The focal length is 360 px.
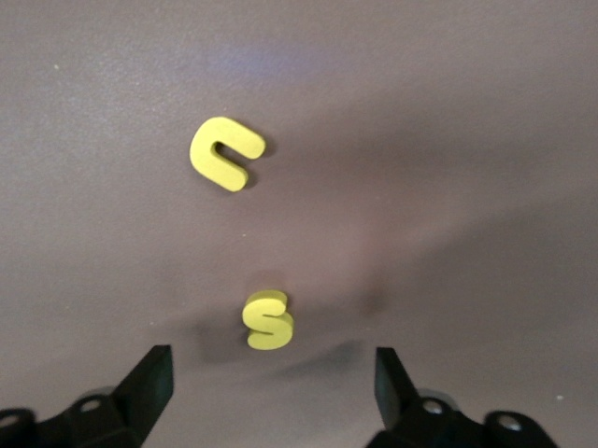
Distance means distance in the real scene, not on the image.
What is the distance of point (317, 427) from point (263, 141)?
140 mm

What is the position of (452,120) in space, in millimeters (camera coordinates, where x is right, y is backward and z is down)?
(58, -137, -40)

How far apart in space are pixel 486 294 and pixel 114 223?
16.1cm

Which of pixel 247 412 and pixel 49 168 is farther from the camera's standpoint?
pixel 247 412

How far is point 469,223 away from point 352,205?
49mm

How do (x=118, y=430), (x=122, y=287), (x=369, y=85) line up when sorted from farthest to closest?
(x=122, y=287) > (x=369, y=85) > (x=118, y=430)

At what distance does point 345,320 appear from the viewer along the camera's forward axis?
0.526 feet

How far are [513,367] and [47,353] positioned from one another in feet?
0.71

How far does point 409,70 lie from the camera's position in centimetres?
13.2

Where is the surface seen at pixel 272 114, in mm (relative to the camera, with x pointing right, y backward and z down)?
(-11, -137, -42)

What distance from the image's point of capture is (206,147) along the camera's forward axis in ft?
0.44

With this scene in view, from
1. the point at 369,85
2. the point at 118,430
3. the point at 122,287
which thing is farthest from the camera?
the point at 122,287

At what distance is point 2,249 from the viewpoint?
153mm

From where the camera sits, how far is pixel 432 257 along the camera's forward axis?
15.2cm

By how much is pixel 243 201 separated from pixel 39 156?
8.2 centimetres

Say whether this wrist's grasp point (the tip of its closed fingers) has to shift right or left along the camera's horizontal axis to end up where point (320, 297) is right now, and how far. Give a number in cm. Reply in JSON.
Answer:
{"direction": "right", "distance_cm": 1.9}

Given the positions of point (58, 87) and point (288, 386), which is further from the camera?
point (288, 386)

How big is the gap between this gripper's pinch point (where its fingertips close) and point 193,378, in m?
0.04

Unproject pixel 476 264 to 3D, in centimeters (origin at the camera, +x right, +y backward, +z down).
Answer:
(7.5, -15.3, 1.7)

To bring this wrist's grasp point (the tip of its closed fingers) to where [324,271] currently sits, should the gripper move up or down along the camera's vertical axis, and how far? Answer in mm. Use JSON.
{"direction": "up", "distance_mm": 40}

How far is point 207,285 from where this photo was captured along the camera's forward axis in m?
0.16

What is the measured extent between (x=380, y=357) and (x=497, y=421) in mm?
47

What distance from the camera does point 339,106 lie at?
136 millimetres

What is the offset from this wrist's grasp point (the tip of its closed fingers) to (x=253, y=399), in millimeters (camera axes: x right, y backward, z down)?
(-12, -8, 23)

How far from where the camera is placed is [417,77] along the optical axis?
13.3 centimetres

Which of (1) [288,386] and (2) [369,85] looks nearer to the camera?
(2) [369,85]

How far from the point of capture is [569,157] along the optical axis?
0.14 m
